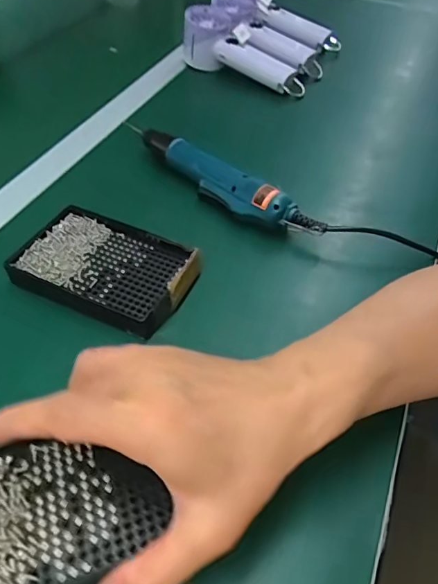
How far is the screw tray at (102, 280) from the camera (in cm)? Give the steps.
Endpoints: (30, 239), (184, 299)
Real span ≈ 13.9 cm
Span in the image = √((184 − 30)² + (299 − 239)²) = 165 px
Focal length ≈ 460 px
Distance = focal length × real span / span in the image = 460 × 13.9 / 165 = 38.8 cm
